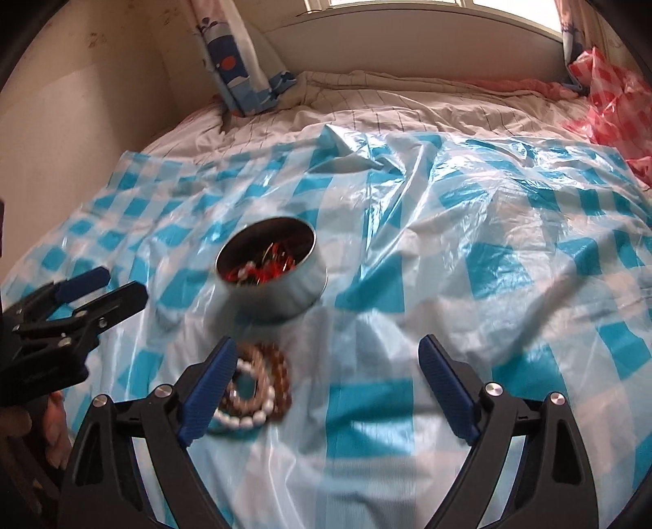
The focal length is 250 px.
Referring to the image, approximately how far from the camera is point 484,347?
135mm

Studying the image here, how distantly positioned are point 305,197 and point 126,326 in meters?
0.286

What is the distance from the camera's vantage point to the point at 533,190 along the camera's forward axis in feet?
0.708

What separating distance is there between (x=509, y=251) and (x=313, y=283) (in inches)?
7.06

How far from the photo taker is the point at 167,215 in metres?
0.424

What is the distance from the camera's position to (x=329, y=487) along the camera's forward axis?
0.106 m

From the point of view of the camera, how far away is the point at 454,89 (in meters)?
0.644

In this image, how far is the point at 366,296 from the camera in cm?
19.4

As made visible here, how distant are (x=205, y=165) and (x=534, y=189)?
2.269ft

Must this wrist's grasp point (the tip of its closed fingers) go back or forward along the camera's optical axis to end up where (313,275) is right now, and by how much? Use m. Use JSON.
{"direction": "forward", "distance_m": 0.083}

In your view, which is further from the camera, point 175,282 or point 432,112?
point 432,112

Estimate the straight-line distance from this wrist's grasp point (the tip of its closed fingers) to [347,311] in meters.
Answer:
0.058

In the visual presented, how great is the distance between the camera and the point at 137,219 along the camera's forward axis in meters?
0.432

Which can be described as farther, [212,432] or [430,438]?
[212,432]

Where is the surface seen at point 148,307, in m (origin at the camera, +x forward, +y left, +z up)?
(0.243, 0.213, -0.040)

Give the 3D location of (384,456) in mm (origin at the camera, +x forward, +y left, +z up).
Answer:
(117, -34, -109)

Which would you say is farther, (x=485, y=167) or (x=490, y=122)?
(x=490, y=122)

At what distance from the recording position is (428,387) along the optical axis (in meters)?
0.141

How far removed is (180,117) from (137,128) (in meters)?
0.292

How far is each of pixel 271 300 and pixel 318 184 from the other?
23.6 cm

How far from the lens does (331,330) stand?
17.6 cm

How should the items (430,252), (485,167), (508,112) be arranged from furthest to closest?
(508,112) > (485,167) > (430,252)

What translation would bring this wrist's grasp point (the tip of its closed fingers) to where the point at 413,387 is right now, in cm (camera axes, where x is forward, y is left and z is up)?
(1.3, -5.4, -3.6)

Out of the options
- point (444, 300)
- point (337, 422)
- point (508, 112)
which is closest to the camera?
point (337, 422)

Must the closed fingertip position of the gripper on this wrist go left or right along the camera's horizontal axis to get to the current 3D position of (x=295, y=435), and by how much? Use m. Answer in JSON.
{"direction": "left", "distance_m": 0.022}

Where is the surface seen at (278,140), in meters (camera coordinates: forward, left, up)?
(0.559, 0.123, 0.334)

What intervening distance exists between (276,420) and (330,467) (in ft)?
0.173
